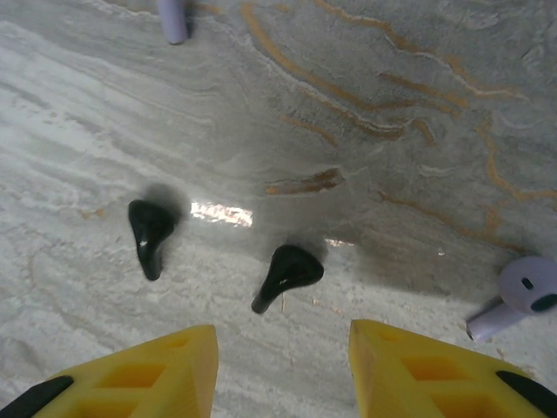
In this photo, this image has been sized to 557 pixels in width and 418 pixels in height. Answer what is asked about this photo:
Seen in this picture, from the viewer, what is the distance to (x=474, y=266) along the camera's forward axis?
9.8 centimetres

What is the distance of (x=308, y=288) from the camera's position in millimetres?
115

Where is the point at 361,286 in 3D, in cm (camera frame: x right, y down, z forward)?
(2.6, 2.5, 11.0)

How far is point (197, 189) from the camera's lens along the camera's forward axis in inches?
4.37

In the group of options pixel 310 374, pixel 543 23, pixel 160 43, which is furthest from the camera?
pixel 310 374

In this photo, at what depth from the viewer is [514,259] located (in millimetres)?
95

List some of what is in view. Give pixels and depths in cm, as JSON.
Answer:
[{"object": "black earbud", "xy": [289, 273], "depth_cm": 10.4}, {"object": "lavender earbud", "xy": [521, 297], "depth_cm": 8.5}]

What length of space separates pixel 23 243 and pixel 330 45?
0.145m

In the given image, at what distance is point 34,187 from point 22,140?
1.8cm

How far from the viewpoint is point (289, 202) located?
0.105 m

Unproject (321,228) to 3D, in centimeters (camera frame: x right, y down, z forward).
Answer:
(1.3, 0.6, 10.6)

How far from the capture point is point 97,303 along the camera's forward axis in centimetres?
14.5

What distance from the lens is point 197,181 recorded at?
110 mm

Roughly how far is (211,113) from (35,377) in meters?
0.180

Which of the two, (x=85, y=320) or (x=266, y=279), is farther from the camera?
(x=85, y=320)

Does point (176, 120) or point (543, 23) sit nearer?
point (543, 23)

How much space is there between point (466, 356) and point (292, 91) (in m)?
0.075

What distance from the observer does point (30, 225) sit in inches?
5.38
